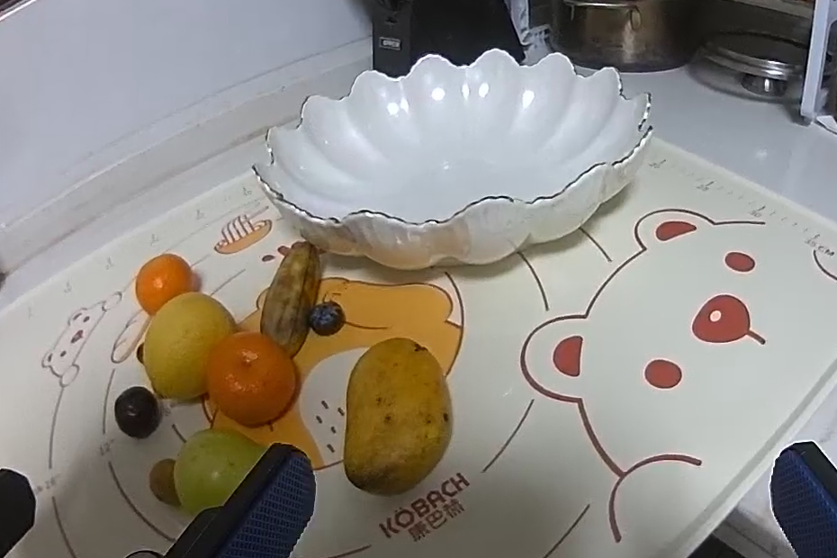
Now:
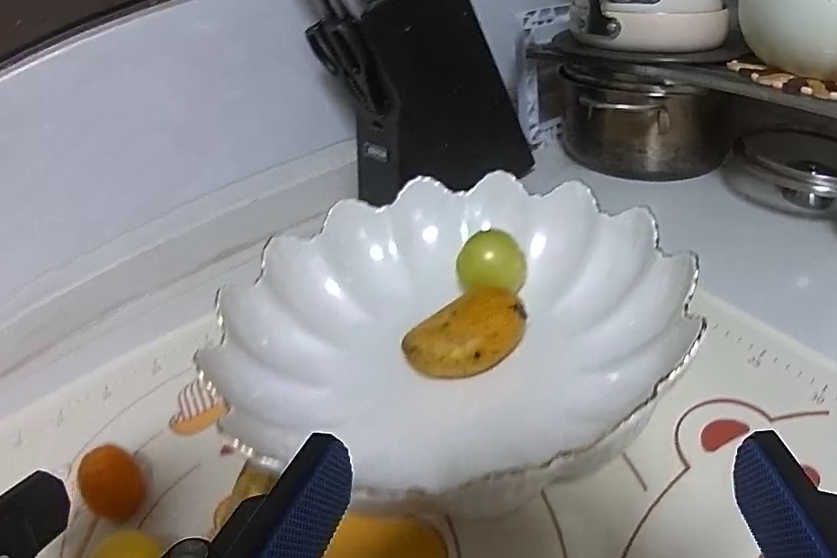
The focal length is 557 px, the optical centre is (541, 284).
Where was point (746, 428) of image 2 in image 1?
[694, 228]
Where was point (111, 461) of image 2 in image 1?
[168, 265]
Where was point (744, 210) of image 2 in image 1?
[706, 93]
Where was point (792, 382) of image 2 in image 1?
[734, 202]
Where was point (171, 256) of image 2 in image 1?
[208, 134]
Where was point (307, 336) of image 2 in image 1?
[336, 171]
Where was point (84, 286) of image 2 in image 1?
[128, 162]
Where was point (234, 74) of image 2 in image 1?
out of view
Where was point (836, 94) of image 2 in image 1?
out of view
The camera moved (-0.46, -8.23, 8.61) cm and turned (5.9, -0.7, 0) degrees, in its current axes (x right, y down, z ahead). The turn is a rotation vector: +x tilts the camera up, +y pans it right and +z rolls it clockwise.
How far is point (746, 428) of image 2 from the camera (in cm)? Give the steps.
Same point in image 1: (694, 228)
Lens distortion: too large to triangulate
Depth by eye ≈ 29.3 cm
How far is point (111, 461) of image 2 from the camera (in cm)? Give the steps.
Same point in image 1: (168, 265)
Lens distortion: too large to triangulate
Depth by eye ≈ 23.4 cm
